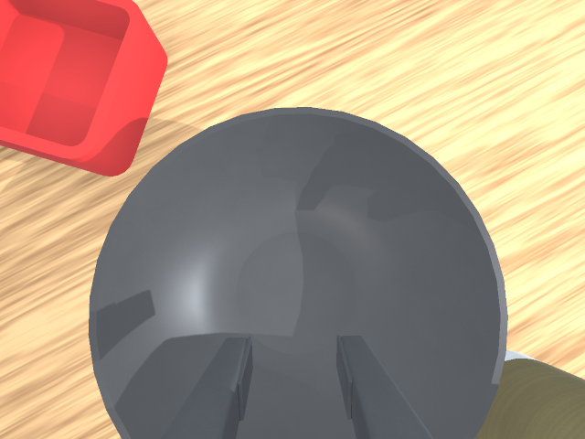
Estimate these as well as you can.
- Which is more close to camera, pixel (x=236, y=91) or pixel (x=200, y=167)?
= pixel (x=200, y=167)
- Please tell me the depth of the bowl near (x=297, y=277) as seen from the camera. Report lengths in cm. Just the number.
= 17.7
- Camera-to-tray near (x=72, y=79) range (cm)? Just the number.
= 18.9
- I'd like the distance from the camera to pixel (x=398, y=123). Report lengths in cm. Just the number.
= 19.2
- Figure out the depth difference between pixel (x=222, y=284) and the closer pixel (x=461, y=275)
Report lengths in cm. Just the number.
= 3.0
- Where along the depth axis is pixel (x=295, y=367), counting from the camera (cm)? Just the number.
= 17.1
